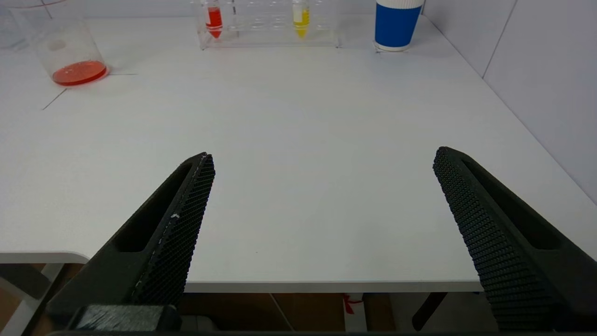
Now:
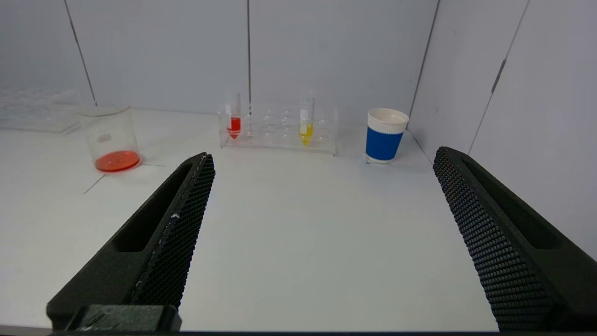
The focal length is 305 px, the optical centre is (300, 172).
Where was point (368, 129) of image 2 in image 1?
[378, 9]
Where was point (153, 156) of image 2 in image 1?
[121, 65]
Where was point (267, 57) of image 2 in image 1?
out of view
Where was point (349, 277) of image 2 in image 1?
[363, 174]
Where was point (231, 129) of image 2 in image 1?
[210, 24]
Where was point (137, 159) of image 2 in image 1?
[103, 69]
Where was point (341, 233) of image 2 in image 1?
[351, 128]
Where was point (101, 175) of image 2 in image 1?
[62, 90]
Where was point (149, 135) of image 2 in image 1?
[116, 43]
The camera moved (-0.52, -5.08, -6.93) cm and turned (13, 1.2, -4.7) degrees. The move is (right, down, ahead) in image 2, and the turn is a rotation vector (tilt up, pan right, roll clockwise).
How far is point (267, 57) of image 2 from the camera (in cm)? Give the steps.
Match in image 1: out of view, so can't triangulate
Depth ~ 69.6 cm
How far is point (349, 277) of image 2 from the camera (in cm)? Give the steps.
Match in image 1: (363, 174)
Lens distortion: small
With the camera's turn undone = (363, 174) rotated by (-13, -1.2, 4.7) degrees = (355, 249)
Parallax in y = 249 - 277 = -28 px
Pixels from centre = 249 - 172 = 77 px
Depth = (focal length * move down - pixels from centre * move ahead) / parallax = (305 * (-5.08) - 77 * (-6.93)) / (-28) = (-1549.4 - (-533.61)) / (-28) = -1015.79 / (-28) = 36.3 cm
